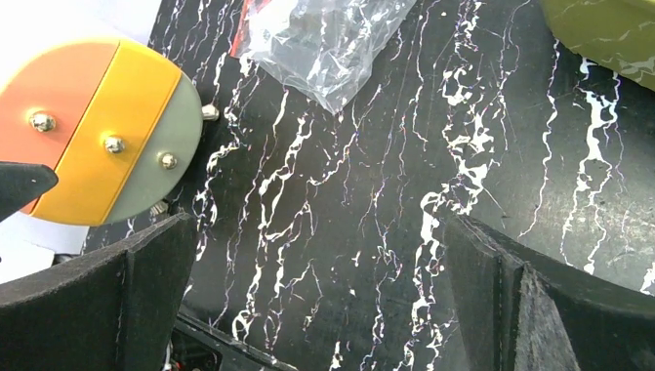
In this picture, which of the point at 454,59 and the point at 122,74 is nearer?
the point at 454,59

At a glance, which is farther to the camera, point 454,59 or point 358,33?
point 358,33

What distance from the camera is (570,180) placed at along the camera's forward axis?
357 millimetres

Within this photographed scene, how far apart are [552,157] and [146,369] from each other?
0.362m

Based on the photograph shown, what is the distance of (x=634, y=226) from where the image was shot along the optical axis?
326mm

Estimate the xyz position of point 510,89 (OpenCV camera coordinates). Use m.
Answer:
(0.177, -0.093, 0.400)

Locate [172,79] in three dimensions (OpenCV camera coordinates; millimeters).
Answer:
(-186, -127, 511)

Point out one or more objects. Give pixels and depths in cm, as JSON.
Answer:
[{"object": "bag", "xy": [338, 8], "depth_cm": 53.5}]

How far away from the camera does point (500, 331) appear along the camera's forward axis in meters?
0.101

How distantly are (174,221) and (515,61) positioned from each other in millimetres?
377

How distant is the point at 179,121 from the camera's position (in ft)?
1.782

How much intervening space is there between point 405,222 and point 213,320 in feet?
0.914

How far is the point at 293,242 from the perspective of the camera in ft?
1.627

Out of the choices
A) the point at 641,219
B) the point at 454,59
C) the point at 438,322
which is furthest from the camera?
the point at 454,59

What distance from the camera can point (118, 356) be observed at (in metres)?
0.099

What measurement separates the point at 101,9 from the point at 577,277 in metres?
0.824

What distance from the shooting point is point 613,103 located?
1.149ft

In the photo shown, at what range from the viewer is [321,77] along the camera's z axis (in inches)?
20.66
